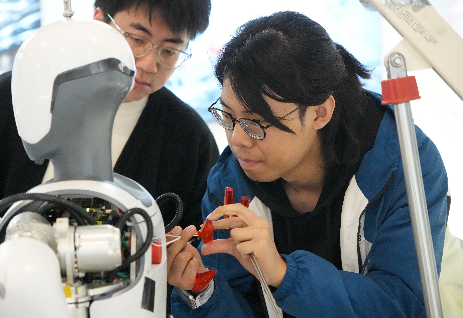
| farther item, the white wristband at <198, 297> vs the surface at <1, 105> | the surface at <1, 105> |
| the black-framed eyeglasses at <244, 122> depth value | 4.0 ft |
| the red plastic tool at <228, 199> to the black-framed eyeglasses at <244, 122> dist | 0.5 ft |
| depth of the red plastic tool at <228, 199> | 4.1 ft |
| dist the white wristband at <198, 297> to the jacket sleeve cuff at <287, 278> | 0.6 ft |
